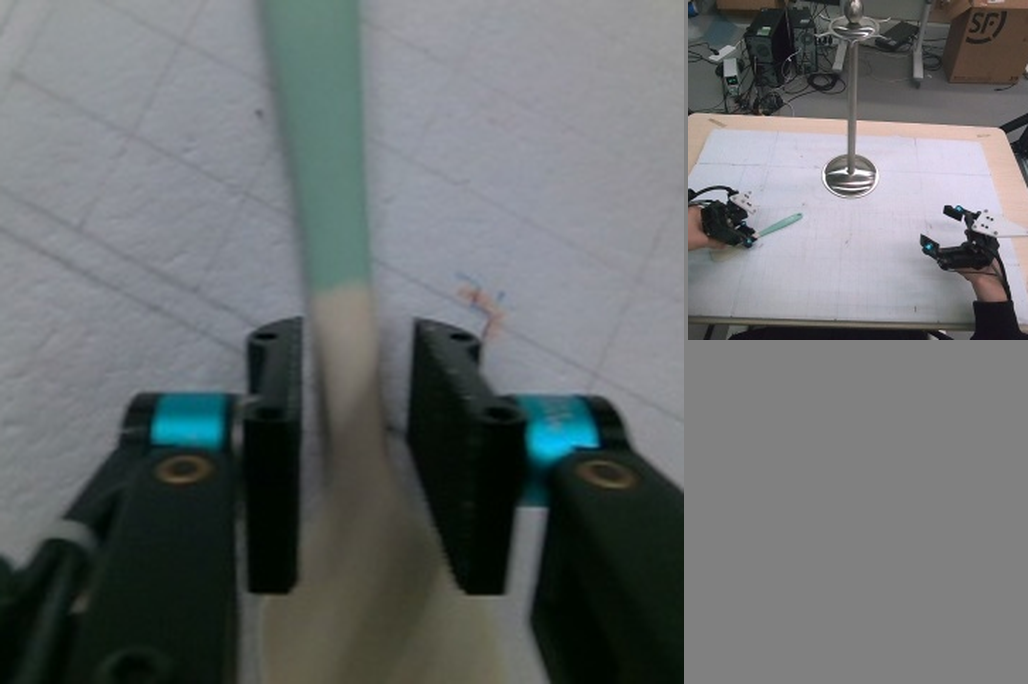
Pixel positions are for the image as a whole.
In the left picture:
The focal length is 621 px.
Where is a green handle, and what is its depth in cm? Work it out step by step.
Position in the image: (317, 146)
Opposite edges: (284, 146), (364, 141)
Size in pixels = √((364 − 284)² + (146 − 141)²) = 80 px
Actual size ≈ 1.4 cm
Depth = focal length × actual size / size in pixels = 621 × 1.4 / 80 = 10.9 cm
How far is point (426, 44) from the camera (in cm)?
11.5
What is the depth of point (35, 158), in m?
0.111
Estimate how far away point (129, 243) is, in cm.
11.1
